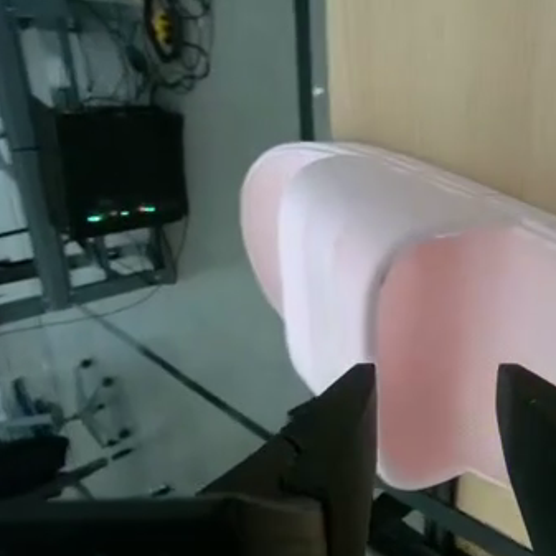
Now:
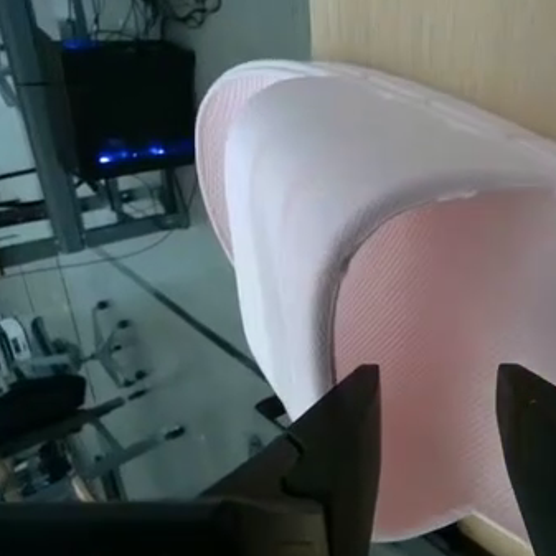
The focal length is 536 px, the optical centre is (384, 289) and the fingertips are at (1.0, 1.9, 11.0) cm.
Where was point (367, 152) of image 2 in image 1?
[384, 209]
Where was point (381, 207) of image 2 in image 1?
[400, 245]
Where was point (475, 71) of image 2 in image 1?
[455, 149]
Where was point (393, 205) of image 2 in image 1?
[408, 242]
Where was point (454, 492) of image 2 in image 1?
[452, 456]
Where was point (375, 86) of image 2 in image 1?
[388, 163]
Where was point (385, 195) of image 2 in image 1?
[401, 238]
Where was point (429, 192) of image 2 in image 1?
[431, 232]
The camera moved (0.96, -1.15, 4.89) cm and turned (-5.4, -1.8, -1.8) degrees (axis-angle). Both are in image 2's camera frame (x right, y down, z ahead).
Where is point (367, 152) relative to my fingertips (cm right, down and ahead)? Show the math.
Same point in image 1: (384, 209)
Lens distortion: small
Corrected for the turn = (384, 209) rotated by (5.4, 1.8, 1.8) degrees = (404, 157)
Disparity in x = 404 − 367 = 37 px
Pixels from centre = 404 − 384 = 20 px
Depth = (focal length × move right − pixels from centre × move ahead) ÷ disparity = (536 × 0.96 − 20 × 4.89) ÷ 37 = (514.56 − 97.8) ÷ 37 = 416.76 ÷ 37 = 11.3 cm
Right of the camera = (x − centre x) × depth ÷ focal length = (367 − 384) × 11.3 ÷ 536 = -0.4 cm
Down from the camera = (y − centre y) × depth ÷ focal length = (152 − 289) × 11.3 ÷ 536 = -2.9 cm
From the fingertips = (right, down, depth) − fingertips = (-0.4, -2.9, 11.3) − (1.0, 1.9, 11.0) = (-1.4, -4.8, 0.3) cm
Would closing now pinch that exact spot? no
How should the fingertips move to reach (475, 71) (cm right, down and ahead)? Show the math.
Same point in image 1: (455, 149)
Lens distortion: small
Corrected for the turn = (455, 149) rotated by (5.4, 1.8, 1.8) degrees = (480, 95)
Disparity in y = 95 − 71 = 24 px
Pixels from centre = 95 − 289 = -194 px
Depth = (focal length × move down − pixels from centre × move ahead) ÷ disparity = (536 × (-1.15) − (-194) × 4.89) ÷ 24 = (-616.4 − (-948.66)) ÷ 24 = 332.26 ÷ 24 = 13.8 cm
Right of the camera = (x − centre x) × depth ÷ focal length = (475 − 384) × 13.8 ÷ 536 = 2.3 cm
Down from the camera = (y − centre y) × depth ÷ focal length = (71 − 289) × 13.8 ÷ 536 = -5.6 cm
From the fingertips = (right, down, depth) − fingertips = (2.3, -5.6, 13.8) − (1.0, 1.9, 11.0) = (1.3, -7.5, 2.8) cm
Would closing now pinch that exact spot? no
